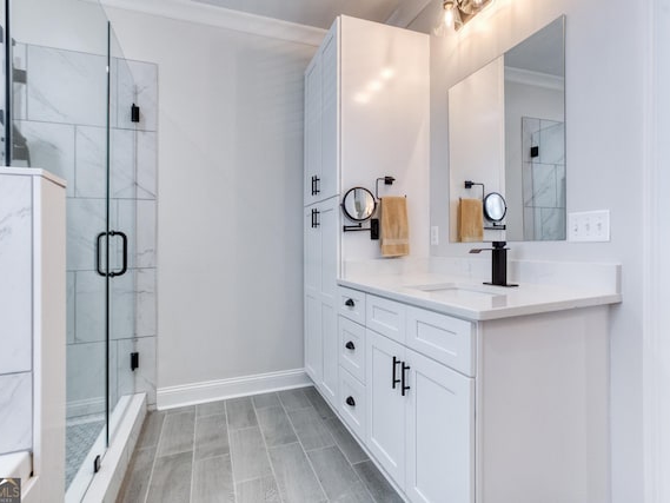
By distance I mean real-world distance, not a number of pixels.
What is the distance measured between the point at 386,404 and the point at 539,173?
1.20m

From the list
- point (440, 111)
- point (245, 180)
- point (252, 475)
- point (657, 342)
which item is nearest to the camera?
point (657, 342)

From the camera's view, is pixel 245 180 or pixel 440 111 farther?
pixel 245 180

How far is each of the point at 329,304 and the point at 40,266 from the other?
1.43 metres

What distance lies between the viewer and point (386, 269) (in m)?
1.95

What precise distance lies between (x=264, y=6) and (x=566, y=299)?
2517 millimetres

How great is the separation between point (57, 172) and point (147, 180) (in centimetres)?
79

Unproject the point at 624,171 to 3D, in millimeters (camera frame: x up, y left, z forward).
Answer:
(281, -1014, 1176)

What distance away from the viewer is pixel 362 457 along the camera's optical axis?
1.67 m

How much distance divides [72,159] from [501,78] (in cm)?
212

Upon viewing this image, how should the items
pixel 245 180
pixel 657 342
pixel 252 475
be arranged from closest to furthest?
pixel 657 342 → pixel 252 475 → pixel 245 180

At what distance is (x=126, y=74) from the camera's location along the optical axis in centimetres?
202

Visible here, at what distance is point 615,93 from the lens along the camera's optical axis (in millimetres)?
1195

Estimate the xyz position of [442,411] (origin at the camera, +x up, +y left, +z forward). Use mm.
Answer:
(-520, -345, 1061)

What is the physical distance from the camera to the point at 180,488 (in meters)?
1.44

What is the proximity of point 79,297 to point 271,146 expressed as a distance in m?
1.57

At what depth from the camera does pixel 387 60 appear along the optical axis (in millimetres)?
1948

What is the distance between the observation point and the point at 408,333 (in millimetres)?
1234

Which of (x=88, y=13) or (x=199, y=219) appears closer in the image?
(x=88, y=13)

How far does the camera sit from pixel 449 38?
1.92 meters

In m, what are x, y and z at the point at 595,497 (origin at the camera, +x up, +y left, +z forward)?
(-0.85, -0.90, 1.15)

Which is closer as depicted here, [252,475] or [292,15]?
[252,475]

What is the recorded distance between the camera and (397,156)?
1977mm
